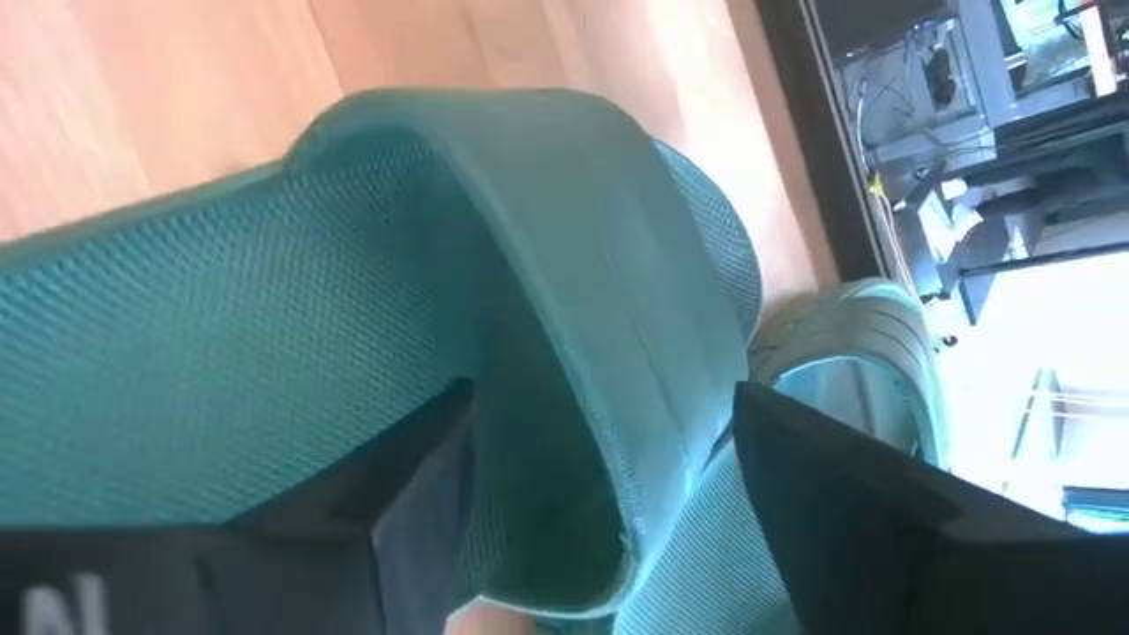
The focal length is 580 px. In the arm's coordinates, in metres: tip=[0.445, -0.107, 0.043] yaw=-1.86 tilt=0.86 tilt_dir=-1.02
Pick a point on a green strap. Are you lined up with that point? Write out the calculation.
Green strap: pixel (583, 353)
Where the gripper would land if it went straight down: (581, 418)
Offset right in the image ≈ -0.019 m
Offset up in the image ≈ 0.008 m
Image right, in the arm's axes = (cos(yaw), sin(yaw)) = (cos(-1.86), sin(-1.86)) = (-0.285, -0.958)
Image up, in the arm's axes = (-sin(yaw), cos(yaw)) = (0.958, -0.285)
Move = offset right × image right + offset up × image up = -0.019 × (-0.285, -0.958) + 0.008 × (0.958, -0.285) = (0.013, 0.016) m
New position = tip + move = (0.445, -0.107) + (0.013, 0.016) = (0.458, -0.091) m
Distance to move = √(0.013² + 0.016²) = 0.021 m
Lined up (within 0.02 m)? 0.021 ≥ 0.02, so no
